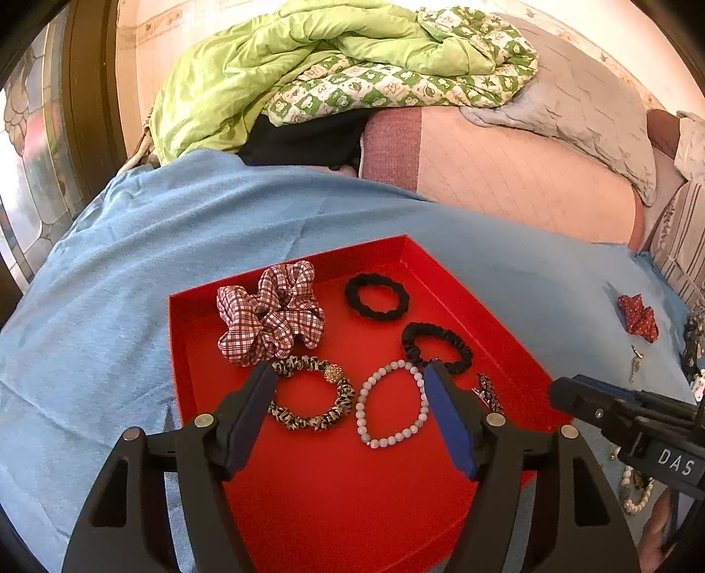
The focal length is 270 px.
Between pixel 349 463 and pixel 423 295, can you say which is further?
pixel 423 295

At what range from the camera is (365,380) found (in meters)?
0.190

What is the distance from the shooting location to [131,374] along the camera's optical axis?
0.162m

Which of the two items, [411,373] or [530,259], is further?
[530,259]

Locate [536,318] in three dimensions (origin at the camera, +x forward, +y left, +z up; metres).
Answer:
(0.252, -0.209, -0.026)

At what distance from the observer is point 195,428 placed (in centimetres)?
6.6

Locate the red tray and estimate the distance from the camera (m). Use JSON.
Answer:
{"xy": [309, 507], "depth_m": 0.122}

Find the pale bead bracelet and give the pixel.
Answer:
(392, 403)

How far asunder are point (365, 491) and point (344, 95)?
1.745 feet

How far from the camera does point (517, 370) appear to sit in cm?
18.7

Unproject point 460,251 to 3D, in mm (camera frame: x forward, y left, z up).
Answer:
(329, -144, 56)

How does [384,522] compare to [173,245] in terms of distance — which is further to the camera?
[173,245]

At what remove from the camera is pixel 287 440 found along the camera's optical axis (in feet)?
0.499

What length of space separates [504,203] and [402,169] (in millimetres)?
213

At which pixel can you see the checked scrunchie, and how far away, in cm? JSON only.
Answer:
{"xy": [269, 322], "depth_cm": 18.4}

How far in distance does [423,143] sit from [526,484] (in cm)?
50.0

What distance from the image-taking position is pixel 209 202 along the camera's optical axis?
0.322m

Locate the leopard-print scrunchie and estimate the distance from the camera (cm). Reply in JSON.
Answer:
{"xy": [313, 397], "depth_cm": 17.6}

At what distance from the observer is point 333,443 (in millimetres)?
155

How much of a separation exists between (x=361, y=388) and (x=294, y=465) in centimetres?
7.3

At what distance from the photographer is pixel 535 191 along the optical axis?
1.380ft
